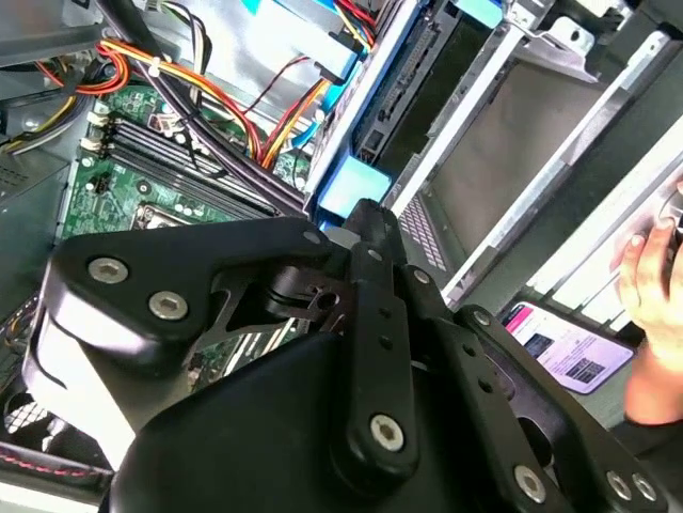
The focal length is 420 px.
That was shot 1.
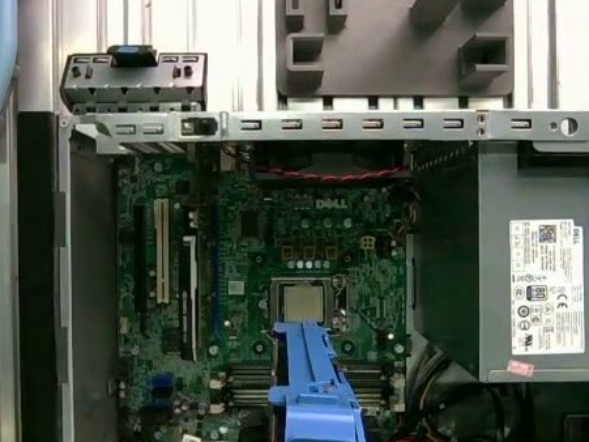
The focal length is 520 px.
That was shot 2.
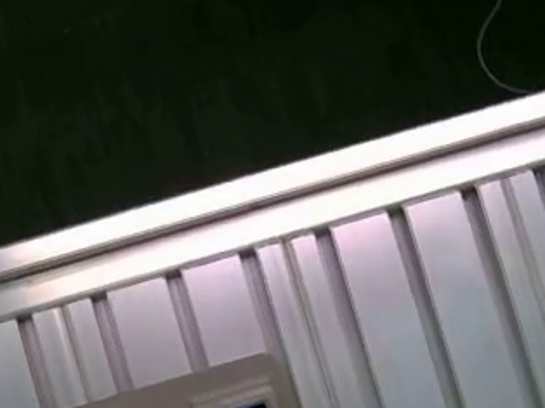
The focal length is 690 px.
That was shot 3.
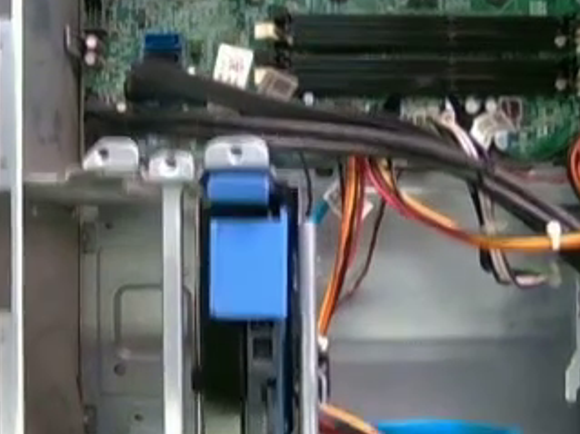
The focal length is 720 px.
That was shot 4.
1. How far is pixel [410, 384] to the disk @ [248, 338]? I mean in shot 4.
17.6 centimetres.
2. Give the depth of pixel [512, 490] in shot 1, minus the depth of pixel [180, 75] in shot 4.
-20.7 centimetres.
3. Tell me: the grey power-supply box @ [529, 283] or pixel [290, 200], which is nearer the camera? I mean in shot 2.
The grey power-supply box @ [529, 283].
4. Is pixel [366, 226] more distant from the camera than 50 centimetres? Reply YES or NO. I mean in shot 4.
NO.
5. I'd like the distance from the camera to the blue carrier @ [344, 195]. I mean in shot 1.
18.4 centimetres.
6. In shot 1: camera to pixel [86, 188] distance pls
32.6 centimetres.
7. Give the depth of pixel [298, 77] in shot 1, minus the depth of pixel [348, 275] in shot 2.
-13.0 centimetres.
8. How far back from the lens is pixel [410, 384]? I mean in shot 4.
35.3 centimetres.
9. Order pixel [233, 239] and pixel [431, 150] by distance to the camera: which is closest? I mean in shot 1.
Pixel [233, 239].
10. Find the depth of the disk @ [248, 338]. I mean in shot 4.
19.9 centimetres.
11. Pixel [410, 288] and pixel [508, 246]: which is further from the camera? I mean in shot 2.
Pixel [410, 288].
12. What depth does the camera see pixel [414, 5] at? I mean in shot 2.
43.4 centimetres.
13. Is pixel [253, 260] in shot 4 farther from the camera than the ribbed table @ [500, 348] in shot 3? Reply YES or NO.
NO.
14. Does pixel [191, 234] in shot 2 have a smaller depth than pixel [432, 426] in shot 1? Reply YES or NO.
NO.
